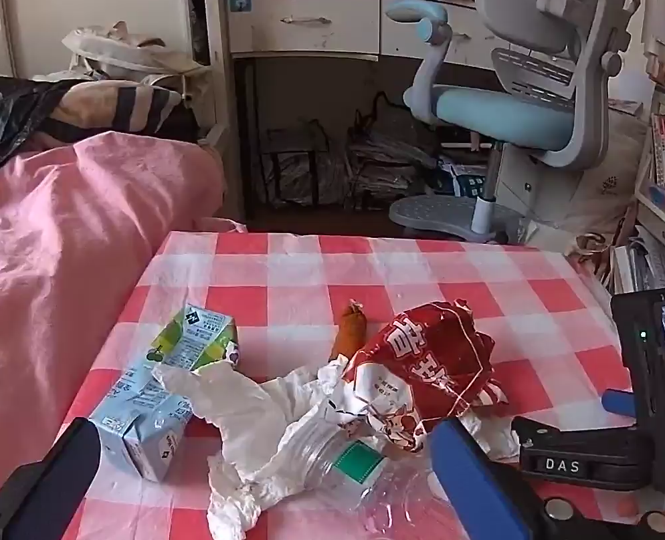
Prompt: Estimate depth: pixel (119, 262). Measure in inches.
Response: Its depth is about 15.0 inches.

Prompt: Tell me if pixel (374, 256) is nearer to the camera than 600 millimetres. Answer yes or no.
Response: Yes

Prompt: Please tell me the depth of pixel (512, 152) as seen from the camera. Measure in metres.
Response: Its depth is about 1.182 metres.

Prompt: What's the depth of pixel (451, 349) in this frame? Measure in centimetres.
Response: Maybe 28.2 centimetres.

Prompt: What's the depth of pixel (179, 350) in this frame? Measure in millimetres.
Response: Around 266 millimetres.

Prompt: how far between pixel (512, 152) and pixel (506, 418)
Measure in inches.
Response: My estimate is 43.9 inches.

